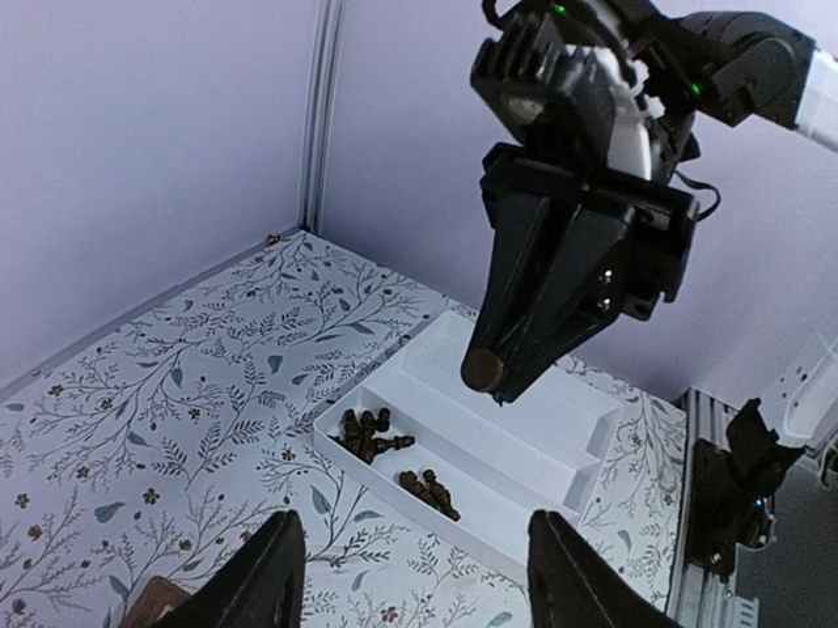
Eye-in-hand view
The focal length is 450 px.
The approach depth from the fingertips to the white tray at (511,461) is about 27.7 centimeters.
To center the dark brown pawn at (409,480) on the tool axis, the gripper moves 0.7 centimeters left and 23.3 centimeters down.
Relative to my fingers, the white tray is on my right.
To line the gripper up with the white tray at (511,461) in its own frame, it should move 10.2 centimeters right and 25.7 centimeters down.
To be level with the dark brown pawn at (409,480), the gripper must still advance 22.9 centimeters.
